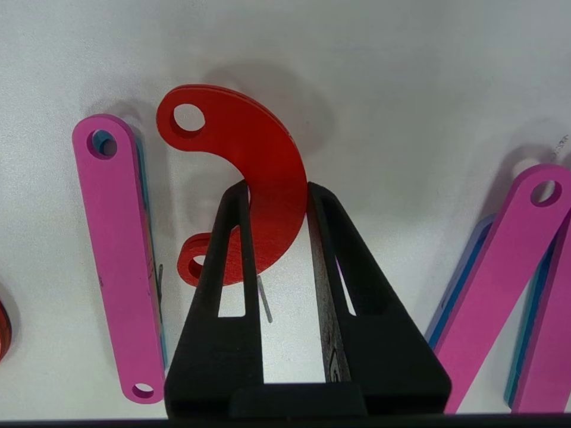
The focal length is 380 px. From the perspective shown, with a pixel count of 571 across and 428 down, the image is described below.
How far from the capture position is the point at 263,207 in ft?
0.410

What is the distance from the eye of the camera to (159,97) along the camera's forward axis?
0.403 feet

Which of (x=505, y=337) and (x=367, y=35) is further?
(x=505, y=337)

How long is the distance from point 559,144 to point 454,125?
0.123 feet

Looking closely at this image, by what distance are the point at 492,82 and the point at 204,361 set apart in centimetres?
12.0

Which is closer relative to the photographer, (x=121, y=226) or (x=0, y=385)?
(x=121, y=226)

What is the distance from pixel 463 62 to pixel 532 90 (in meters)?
0.025

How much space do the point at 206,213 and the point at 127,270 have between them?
0.037 metres

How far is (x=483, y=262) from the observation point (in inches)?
5.64

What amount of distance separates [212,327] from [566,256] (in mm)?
131

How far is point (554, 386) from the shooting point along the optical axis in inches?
6.79

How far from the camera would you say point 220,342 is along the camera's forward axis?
7.4 centimetres

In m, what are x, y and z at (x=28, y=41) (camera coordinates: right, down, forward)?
(-0.081, -0.054, 0.113)

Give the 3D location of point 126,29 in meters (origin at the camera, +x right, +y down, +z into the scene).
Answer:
(-0.049, -0.057, 0.113)

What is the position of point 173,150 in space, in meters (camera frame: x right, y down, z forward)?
(-0.039, -0.022, 0.131)

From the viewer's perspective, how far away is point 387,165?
0.137 m

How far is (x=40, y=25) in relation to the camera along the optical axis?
0.111m

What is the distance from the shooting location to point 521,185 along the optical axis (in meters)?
0.130

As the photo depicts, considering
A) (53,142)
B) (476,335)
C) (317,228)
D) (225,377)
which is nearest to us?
(225,377)

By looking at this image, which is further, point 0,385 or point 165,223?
point 0,385

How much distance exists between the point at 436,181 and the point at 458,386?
0.093m

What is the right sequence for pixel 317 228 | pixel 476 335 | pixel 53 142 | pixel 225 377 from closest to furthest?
pixel 225 377
pixel 317 228
pixel 53 142
pixel 476 335

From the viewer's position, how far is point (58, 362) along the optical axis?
17.2 cm
